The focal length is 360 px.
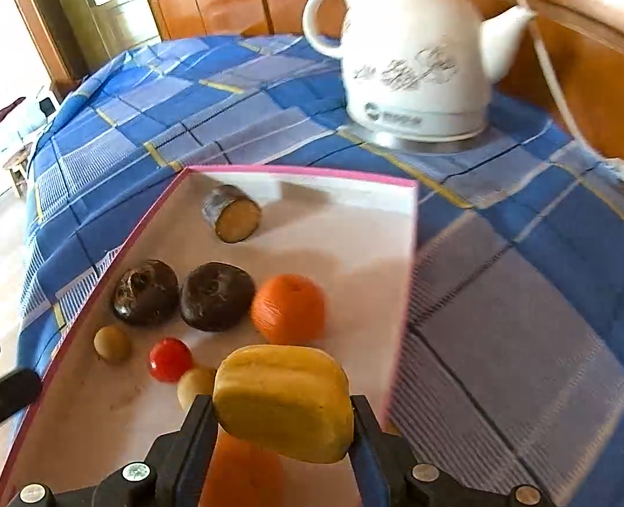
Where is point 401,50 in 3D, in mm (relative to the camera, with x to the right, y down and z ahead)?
(75, -169, 256)

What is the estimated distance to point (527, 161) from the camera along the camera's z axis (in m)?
0.305

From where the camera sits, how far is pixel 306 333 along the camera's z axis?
0.577ft

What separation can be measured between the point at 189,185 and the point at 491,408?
0.272 meters

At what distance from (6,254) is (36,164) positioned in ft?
3.938

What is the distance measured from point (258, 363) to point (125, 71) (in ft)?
2.727

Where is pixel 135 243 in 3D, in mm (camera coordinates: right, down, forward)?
(-126, -10, 236)

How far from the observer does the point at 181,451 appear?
0.247 ft

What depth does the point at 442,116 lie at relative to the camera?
0.943 feet

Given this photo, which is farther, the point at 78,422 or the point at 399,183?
the point at 399,183

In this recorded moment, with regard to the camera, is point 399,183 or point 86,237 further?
point 86,237

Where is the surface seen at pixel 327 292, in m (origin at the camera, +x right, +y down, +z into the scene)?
(0.009, 0.024, 0.216)

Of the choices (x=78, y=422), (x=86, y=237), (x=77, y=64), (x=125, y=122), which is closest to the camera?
(x=78, y=422)

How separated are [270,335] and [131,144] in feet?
1.232

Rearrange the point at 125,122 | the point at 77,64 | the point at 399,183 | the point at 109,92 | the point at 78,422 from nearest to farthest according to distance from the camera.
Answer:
the point at 78,422 < the point at 399,183 < the point at 125,122 < the point at 109,92 < the point at 77,64

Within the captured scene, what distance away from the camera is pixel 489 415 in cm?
15.8

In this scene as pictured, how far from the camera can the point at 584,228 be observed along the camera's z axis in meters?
0.238

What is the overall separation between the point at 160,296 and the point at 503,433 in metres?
0.211

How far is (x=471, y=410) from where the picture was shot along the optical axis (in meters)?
0.161

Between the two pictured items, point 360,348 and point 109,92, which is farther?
point 109,92

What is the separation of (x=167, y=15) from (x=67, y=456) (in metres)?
1.429

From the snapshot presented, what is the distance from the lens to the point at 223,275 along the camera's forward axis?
0.202 meters

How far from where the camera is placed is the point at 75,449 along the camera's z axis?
155 millimetres
